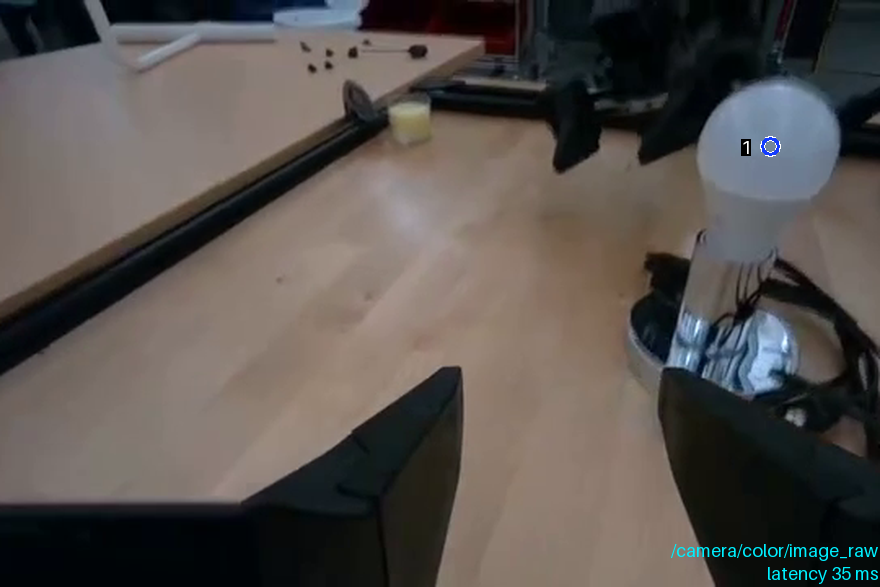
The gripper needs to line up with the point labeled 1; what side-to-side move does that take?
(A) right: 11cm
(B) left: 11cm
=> A
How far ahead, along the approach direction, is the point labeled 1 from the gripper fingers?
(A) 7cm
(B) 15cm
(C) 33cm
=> B
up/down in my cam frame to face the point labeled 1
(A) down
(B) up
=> B
